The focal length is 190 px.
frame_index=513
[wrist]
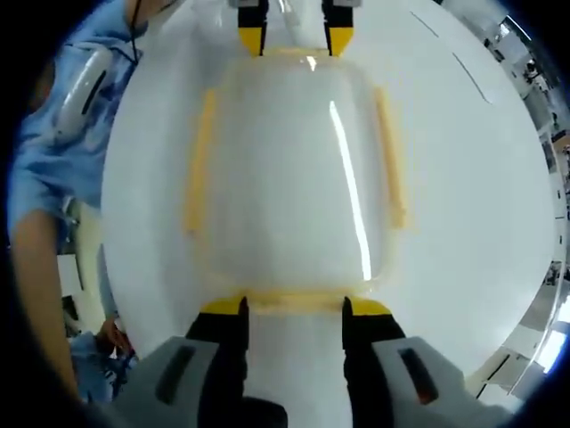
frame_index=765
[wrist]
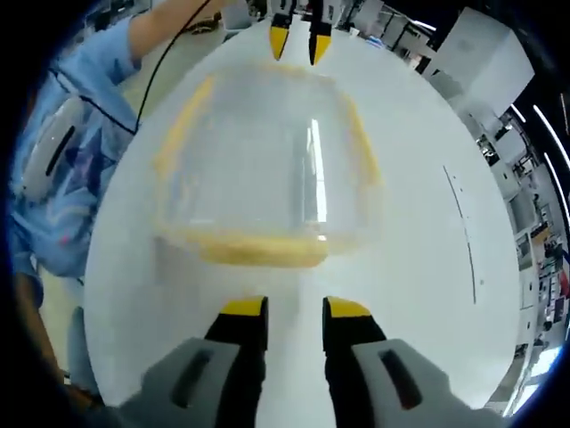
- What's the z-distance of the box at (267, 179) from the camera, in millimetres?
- 194 mm
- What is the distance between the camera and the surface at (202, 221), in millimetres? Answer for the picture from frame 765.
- 161 mm
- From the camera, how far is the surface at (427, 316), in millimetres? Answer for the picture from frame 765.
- 169 mm
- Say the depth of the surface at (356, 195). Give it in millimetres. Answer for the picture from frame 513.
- 129 mm
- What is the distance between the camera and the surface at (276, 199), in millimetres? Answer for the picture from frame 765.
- 187 mm
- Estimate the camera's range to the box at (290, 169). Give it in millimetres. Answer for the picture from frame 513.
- 130 mm
